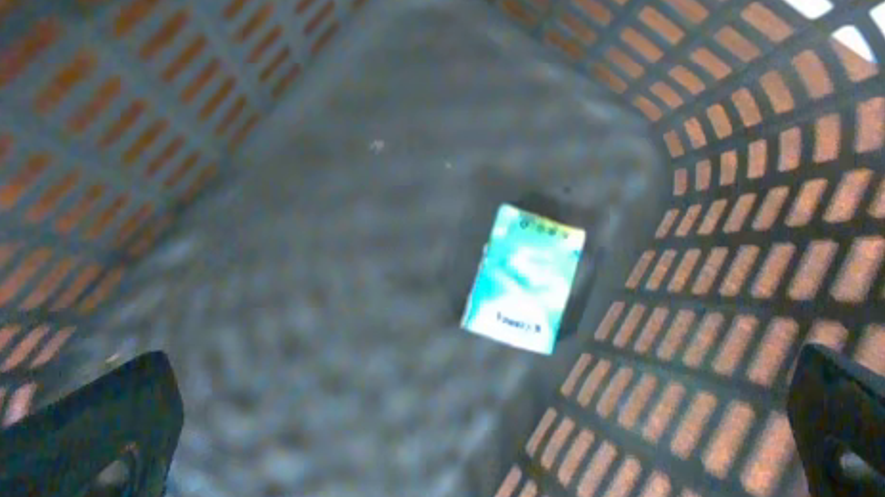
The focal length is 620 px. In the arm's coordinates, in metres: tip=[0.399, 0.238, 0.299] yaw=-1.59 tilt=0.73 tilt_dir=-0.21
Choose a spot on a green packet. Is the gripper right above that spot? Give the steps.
Green packet: pixel (532, 251)
Spot straight below the gripper: (401, 338)
Error right in the image ≈ 0.070 m
Error up in the image ≈ 0.050 m
Image right, in the arm's axes = (cos(yaw), sin(yaw)) = (cos(-1.59), sin(-1.59)) = (-0.019, -1.000)
Image up, in the arm's axes = (-sin(yaw), cos(yaw)) = (1.000, -0.019)
Move = error right × image right + error up × image up = 0.070 × (-0.019, -1.000) + 0.050 × (1.000, -0.019) = (0.049, -0.071) m
Target = tip + move = (0.399, 0.238) + (0.049, -0.071) = (0.448, 0.167) m
Length of the move = √(0.049² + (-0.071)²) = 0.086 m
Lined up (within 0.02 m)? 0.086 ≥ 0.02, so no
